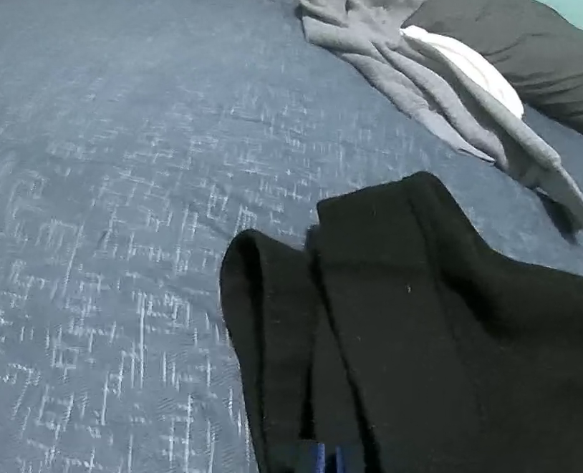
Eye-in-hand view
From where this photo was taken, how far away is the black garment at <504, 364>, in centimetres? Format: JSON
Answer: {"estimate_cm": 20.6}
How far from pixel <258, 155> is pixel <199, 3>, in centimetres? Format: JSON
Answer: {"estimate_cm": 37.5}
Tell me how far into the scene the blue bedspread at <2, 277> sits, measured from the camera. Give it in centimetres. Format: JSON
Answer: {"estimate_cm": 16.4}
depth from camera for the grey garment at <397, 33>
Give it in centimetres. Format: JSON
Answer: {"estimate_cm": 60.6}
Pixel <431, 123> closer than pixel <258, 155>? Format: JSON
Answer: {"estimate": false}
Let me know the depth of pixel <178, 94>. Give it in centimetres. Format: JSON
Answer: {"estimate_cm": 32.8}
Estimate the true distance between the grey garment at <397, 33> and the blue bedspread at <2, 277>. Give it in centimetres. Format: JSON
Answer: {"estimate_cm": 61.4}
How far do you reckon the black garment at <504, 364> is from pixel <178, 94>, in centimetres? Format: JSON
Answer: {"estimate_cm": 29.5}
